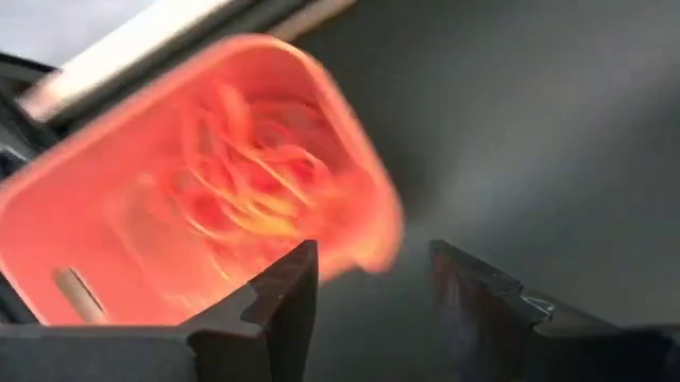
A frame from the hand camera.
**Question:** Gripper-to-orange basket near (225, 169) alignment offset, please.
**Answer:** Just 70 mm left and 8 mm up.

**Question:** Is the gripper going to be short of the orange basket even after moving 31 mm in the direction it points? (yes/no)
**Answer:** yes

